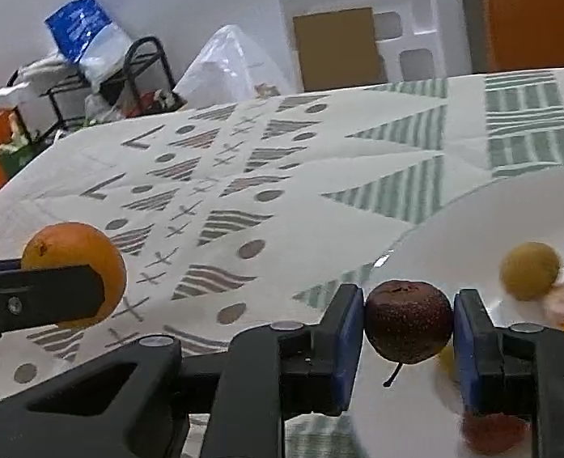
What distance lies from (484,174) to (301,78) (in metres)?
1.51

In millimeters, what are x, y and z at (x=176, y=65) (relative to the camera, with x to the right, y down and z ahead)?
(-374, -543, 2003)

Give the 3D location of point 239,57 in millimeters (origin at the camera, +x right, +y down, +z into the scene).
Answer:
(-131, -487, 1692)

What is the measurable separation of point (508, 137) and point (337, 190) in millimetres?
118

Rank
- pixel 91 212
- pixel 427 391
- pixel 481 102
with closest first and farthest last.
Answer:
pixel 427 391 → pixel 481 102 → pixel 91 212

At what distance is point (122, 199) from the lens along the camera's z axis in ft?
1.53

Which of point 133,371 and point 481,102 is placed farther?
point 481,102

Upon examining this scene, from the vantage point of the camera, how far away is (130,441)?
71mm

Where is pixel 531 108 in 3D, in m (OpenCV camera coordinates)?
(0.177, -0.085, 0.399)

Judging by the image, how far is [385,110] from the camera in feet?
1.51

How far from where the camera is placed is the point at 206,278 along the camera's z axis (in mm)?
347

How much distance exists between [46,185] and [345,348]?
499 mm

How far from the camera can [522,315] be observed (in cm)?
25.0

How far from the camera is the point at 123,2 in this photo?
192.7 centimetres

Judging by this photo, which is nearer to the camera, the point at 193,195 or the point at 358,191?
the point at 358,191

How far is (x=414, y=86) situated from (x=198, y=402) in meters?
0.43

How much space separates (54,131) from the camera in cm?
231.5

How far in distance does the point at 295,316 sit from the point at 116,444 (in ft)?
0.78

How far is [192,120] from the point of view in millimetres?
561

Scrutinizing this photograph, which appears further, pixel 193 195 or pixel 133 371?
pixel 193 195

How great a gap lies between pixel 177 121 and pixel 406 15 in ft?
4.08

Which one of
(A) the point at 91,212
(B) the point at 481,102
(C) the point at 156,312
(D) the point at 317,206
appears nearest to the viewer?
(C) the point at 156,312

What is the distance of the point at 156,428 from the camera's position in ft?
0.27
